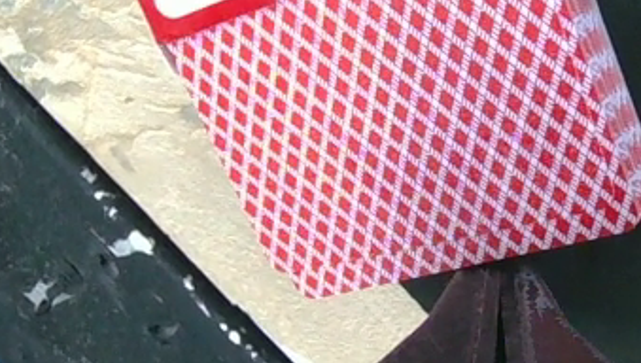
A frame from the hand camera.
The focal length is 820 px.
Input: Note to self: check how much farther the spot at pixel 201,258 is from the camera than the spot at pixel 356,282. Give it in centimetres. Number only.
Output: 4.0
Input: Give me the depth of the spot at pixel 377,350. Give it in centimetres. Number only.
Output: 16.9
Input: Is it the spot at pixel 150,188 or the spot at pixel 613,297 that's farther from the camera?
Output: spot at pixel 150,188
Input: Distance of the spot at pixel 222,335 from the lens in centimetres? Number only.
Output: 18.4
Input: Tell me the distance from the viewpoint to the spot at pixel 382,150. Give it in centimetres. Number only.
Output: 12.8
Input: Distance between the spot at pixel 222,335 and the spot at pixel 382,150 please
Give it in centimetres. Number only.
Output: 7.3
